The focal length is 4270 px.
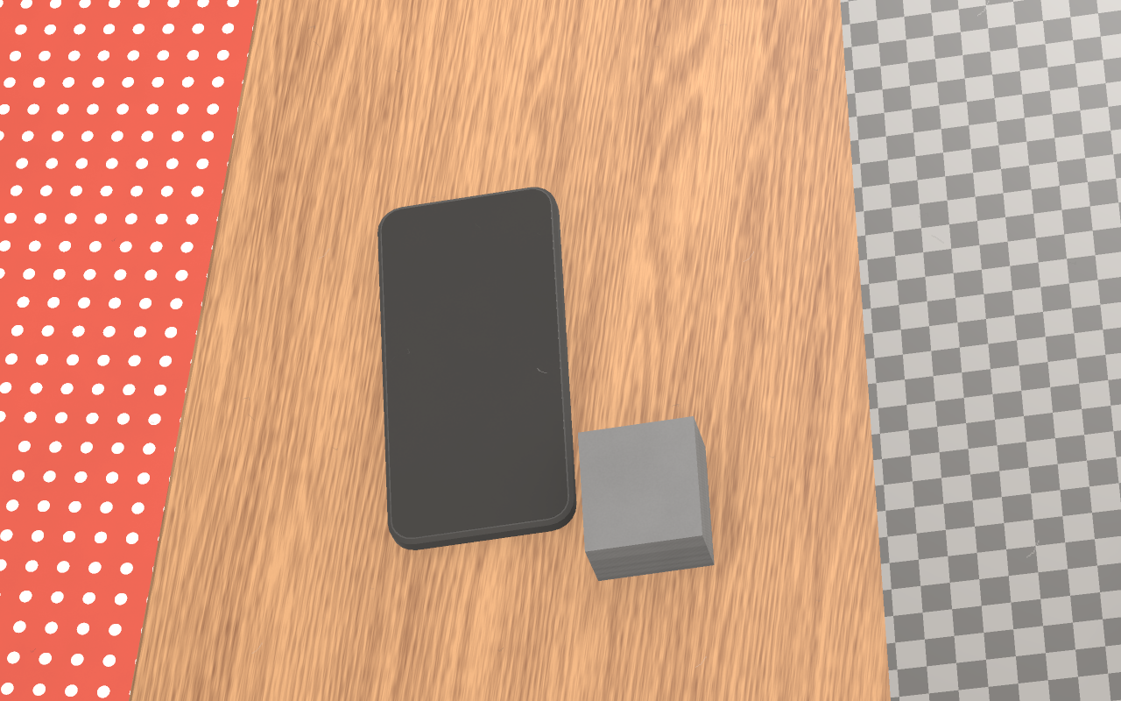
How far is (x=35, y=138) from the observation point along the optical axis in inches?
97.91

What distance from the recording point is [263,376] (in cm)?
164.7

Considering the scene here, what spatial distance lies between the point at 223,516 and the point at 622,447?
0.528ft

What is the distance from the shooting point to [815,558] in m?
1.561

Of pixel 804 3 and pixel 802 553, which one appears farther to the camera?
pixel 804 3

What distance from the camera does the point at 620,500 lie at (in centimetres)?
156.1

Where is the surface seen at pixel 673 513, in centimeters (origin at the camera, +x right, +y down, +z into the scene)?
(4.1, 5.9, 155.4)

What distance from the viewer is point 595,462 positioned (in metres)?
1.571

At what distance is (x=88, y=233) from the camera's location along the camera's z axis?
244.7 cm

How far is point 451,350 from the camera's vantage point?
162.6 cm

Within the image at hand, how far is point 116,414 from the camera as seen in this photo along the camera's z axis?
238.5 cm

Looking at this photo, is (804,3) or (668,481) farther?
(804,3)

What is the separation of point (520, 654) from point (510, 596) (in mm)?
24

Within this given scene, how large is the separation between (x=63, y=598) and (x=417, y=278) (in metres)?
0.742

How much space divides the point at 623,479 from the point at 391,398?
0.353 ft

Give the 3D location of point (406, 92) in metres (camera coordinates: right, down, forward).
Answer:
(-0.061, -0.102, 1.697)
